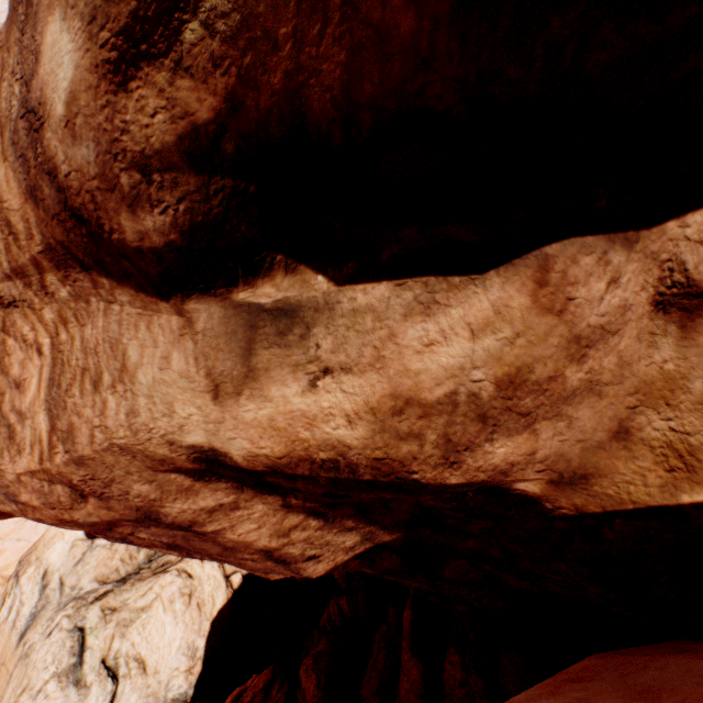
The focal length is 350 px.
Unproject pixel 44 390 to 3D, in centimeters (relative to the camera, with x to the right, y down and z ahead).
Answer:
(-318, 40, 364)

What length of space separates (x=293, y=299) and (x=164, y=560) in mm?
15358

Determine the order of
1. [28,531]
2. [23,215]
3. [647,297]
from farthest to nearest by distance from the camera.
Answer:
[28,531], [23,215], [647,297]

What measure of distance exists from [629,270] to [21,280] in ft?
17.7

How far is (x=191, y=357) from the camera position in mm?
3059

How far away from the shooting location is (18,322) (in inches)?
145

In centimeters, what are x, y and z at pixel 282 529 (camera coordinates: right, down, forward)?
(-91, 237, 467)

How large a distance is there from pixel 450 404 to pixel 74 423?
3607 mm

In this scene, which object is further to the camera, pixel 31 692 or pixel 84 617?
pixel 84 617

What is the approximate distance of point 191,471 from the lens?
381cm

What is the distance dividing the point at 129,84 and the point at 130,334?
2024 millimetres

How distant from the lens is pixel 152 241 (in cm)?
258

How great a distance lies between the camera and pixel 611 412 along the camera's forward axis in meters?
2.72

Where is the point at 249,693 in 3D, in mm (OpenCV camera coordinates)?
(-2597, 8746, 8984)

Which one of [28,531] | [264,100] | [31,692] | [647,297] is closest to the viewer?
[264,100]

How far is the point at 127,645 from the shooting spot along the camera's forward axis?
11102 millimetres

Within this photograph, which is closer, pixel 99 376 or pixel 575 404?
pixel 575 404

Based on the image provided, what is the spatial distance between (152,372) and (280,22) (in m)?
2.73

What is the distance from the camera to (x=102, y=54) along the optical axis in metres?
2.08

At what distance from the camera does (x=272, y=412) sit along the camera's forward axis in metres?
2.96

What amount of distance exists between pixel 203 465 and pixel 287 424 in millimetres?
1210

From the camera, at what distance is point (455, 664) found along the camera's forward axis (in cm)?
740

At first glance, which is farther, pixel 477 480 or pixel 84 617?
pixel 84 617
